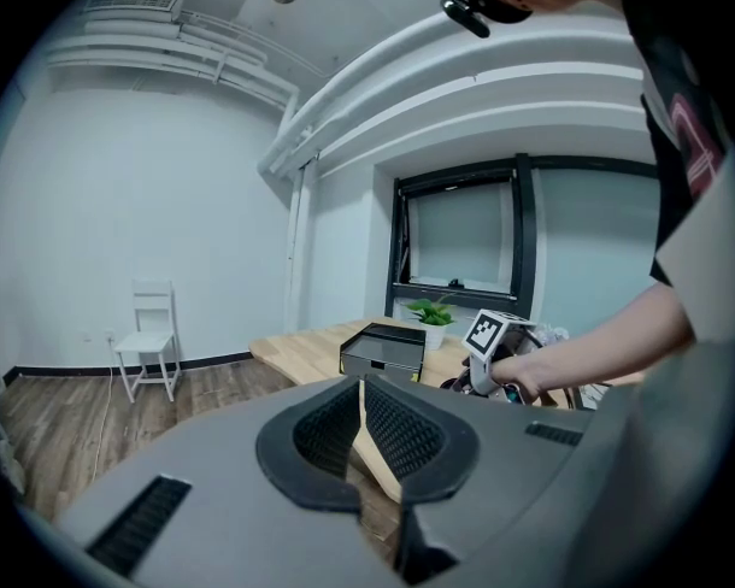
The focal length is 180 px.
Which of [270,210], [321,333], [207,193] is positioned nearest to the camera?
[321,333]

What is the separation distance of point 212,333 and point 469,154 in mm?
2512

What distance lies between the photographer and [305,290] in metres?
1.69

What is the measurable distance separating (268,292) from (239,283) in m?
0.31

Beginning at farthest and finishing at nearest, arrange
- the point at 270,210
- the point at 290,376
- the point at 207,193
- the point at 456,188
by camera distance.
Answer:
the point at 270,210 → the point at 207,193 → the point at 456,188 → the point at 290,376

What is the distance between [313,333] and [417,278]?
1.04 metres

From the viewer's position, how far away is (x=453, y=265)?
1285 millimetres

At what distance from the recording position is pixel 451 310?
3.878 feet

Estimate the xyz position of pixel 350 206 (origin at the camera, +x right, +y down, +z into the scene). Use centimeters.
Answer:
(-13.4, -68.5, 133.6)

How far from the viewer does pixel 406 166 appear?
1.14 m

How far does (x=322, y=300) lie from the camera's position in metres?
1.61

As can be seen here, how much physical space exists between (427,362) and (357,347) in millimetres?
237

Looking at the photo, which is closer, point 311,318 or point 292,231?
point 292,231

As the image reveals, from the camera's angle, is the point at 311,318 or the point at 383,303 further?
the point at 311,318

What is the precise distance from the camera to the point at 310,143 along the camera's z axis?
114.0 centimetres

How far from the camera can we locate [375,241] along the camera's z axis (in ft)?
4.17

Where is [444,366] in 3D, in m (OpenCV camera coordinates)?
(0.236, 0.225, 0.518)

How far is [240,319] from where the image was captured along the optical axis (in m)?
1.59

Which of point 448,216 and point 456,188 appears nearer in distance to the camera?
point 456,188

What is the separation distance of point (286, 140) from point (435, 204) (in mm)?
1273

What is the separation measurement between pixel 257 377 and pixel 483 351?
180.7 centimetres

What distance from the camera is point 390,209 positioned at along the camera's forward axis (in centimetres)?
135.5

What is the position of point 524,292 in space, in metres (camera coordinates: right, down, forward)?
(0.867, -0.008, 0.829)
